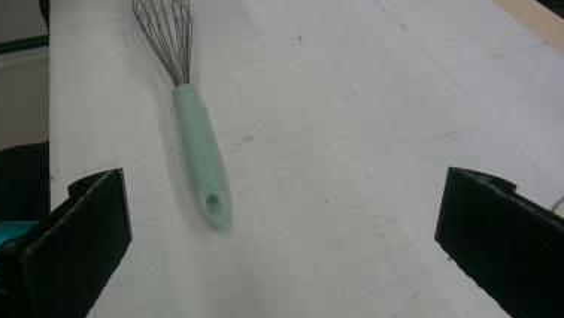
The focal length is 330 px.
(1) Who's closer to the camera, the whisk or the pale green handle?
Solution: The pale green handle.
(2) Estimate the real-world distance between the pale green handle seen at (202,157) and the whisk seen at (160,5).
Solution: 245 mm.
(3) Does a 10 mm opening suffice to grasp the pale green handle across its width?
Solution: No.
